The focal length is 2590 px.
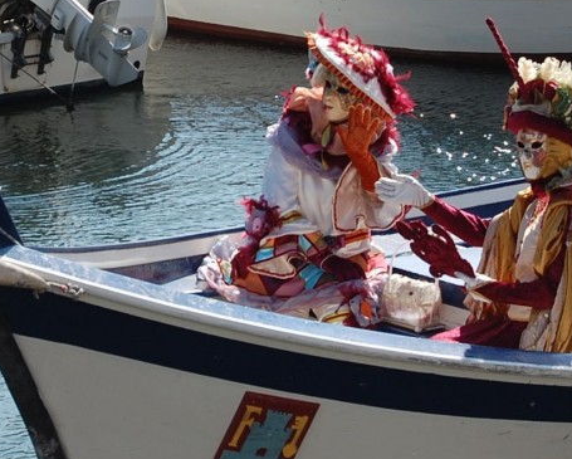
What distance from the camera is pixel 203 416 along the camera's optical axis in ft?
23.7

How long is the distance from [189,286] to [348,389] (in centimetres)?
164

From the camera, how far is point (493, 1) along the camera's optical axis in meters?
18.9

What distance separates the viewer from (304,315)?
8364 millimetres

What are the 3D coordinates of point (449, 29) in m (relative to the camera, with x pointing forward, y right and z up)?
(19.14, 1.21, 1.48)

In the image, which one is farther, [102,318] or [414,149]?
[414,149]

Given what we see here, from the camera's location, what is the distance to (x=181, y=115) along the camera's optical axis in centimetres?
1685

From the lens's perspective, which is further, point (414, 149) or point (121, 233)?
point (414, 149)

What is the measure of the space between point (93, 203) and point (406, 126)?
9.83 feet

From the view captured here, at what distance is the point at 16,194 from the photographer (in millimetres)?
14224

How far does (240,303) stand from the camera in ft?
27.4

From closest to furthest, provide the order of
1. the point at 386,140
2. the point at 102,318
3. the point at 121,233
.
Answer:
the point at 102,318 < the point at 386,140 < the point at 121,233

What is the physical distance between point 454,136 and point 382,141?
783cm

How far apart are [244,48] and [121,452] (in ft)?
42.6

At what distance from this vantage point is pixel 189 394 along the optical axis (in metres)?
7.15

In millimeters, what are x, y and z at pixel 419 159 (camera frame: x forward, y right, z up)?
(15330, 788, 416)

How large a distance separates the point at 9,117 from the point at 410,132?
102 inches

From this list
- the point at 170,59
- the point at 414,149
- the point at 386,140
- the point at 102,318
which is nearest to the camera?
the point at 102,318

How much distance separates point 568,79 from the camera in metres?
7.38

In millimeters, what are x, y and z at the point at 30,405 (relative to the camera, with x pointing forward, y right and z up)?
(7129, -701, -483)

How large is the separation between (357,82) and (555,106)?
2.58ft

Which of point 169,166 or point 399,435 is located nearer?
point 399,435

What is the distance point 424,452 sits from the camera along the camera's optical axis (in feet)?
25.1
